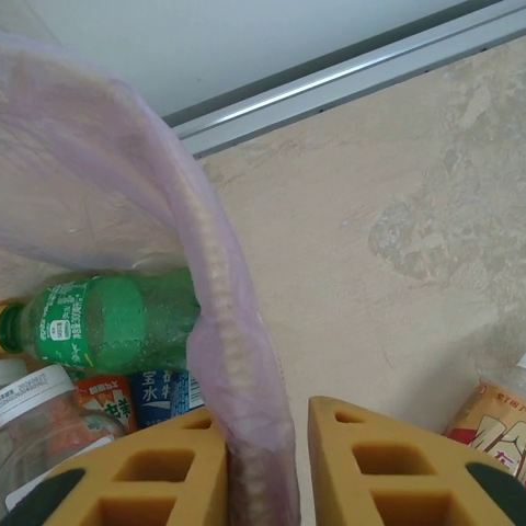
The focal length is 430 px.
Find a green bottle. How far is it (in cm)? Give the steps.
Pixel: (107, 323)
Opposite edges: (87, 275), (93, 375)
Apparent span = √((93 − 87)² + (375 − 275)²) = 100 px
Real span ≈ 5.7 cm
Distance from the camera = focal length × real span ÷ apparent span = 430 × 5.7 ÷ 100 = 24.5 cm
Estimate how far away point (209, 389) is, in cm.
7.6
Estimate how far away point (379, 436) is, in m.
0.072
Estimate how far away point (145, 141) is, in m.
0.092
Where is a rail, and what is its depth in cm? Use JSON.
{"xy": [381, 77], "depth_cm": 42.8}
